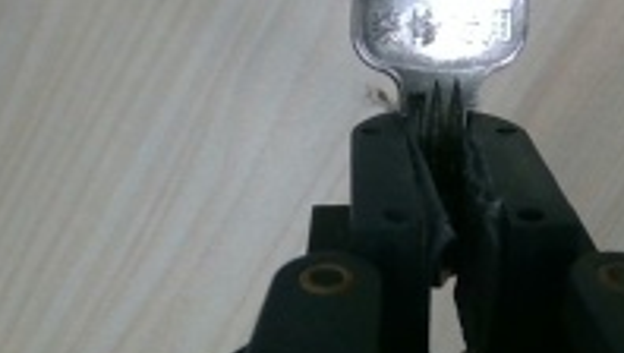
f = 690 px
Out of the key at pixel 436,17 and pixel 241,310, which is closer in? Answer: key at pixel 436,17
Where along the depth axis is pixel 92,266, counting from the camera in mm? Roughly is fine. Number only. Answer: 247
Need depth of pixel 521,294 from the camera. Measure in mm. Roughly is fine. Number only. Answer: 78
